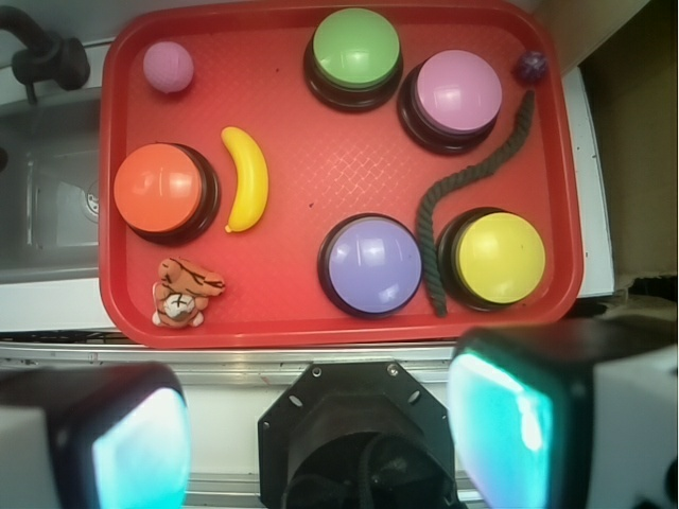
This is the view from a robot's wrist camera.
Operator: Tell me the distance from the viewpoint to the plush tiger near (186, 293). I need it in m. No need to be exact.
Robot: 0.28 m.
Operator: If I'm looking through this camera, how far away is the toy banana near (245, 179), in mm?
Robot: 284 mm.
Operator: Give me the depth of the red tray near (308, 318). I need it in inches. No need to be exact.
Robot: 12 in.
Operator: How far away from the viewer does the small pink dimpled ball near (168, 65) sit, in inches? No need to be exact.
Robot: 11 in.
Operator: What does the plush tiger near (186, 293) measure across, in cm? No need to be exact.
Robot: 5 cm.
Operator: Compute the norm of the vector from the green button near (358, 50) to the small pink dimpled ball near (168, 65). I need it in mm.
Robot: 159 mm.
